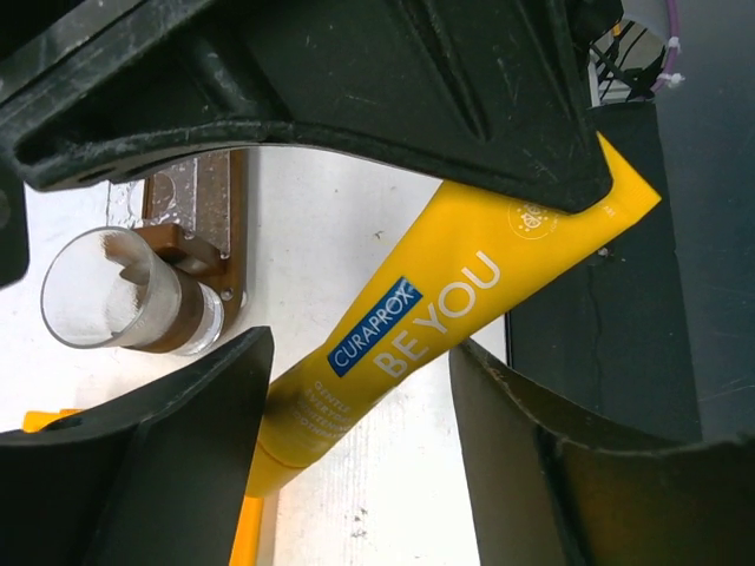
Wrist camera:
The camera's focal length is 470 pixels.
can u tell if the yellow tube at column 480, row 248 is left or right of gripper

right

